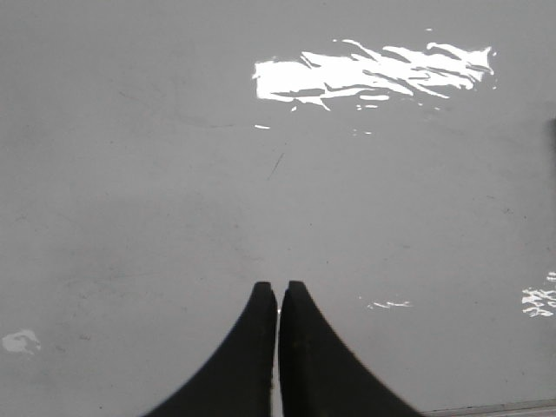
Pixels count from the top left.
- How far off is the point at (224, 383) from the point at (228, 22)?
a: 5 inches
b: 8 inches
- b
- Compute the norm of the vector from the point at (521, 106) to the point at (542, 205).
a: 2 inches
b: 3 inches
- a
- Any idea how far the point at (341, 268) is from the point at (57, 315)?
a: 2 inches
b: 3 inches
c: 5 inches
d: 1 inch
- c
